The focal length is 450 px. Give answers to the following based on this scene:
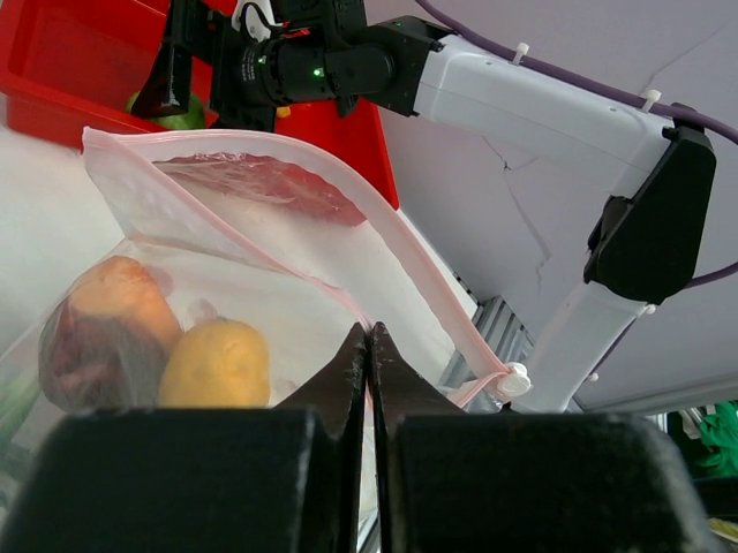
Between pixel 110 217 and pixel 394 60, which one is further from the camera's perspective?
pixel 110 217

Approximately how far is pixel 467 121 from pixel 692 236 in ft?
0.601

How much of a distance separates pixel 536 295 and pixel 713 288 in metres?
0.257

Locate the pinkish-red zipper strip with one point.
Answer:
(412,256)

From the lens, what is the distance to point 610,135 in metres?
0.316

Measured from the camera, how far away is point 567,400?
18.14 inches

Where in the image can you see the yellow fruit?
(217,365)

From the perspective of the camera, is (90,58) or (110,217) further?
(90,58)

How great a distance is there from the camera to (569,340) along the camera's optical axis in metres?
0.421

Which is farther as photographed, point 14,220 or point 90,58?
point 90,58

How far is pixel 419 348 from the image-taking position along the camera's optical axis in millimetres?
644

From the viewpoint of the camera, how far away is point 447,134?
73.3cm

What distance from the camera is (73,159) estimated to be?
1.423 feet

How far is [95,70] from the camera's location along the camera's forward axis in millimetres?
487

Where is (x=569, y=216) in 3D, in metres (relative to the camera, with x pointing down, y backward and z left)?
(-0.102, -0.711, -0.311)

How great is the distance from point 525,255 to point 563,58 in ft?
1.020

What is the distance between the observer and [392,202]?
0.610 m

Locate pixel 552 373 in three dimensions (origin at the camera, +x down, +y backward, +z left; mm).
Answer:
(94, -449, -180)

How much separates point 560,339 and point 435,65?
269mm
